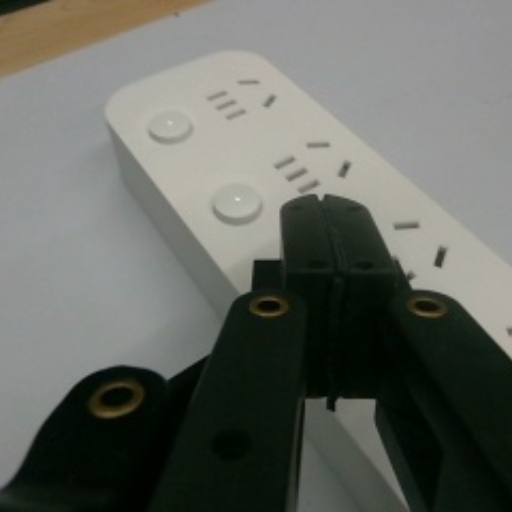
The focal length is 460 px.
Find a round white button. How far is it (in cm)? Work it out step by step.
Pixel: (237, 203)
Edge pixels: (212, 203), (261, 203)
Size in the image = 261 − 212 = 49 px
Physical size ≈ 1.4 cm
Distance = focal length × physical size / size in the image = 460 × 1.4 / 49 = 13.1 cm
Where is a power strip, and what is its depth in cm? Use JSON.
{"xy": [286, 139], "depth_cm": 15.6}
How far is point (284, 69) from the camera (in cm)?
23.8
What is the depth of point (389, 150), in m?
0.204
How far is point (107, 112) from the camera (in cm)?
16.3
